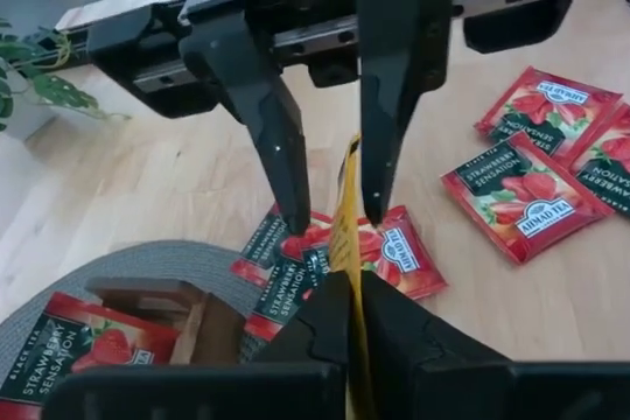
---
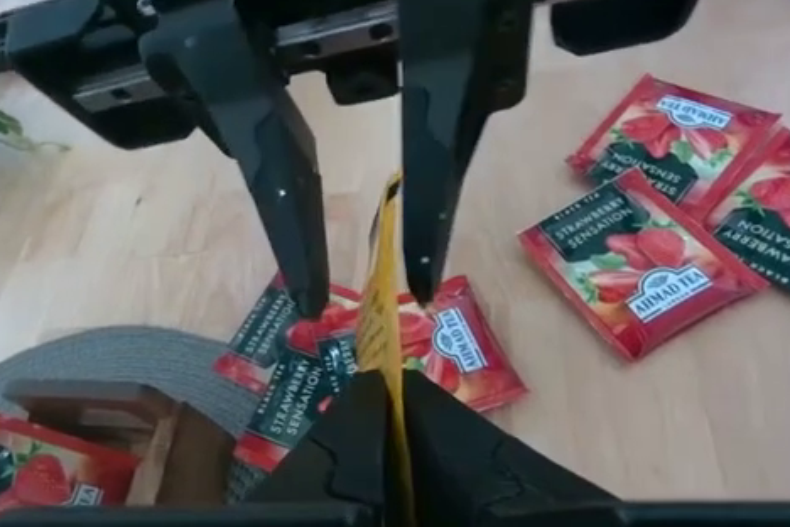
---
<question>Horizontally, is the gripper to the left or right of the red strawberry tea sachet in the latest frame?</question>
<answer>Left</answer>
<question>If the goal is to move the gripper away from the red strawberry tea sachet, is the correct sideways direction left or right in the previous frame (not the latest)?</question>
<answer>Left</answer>
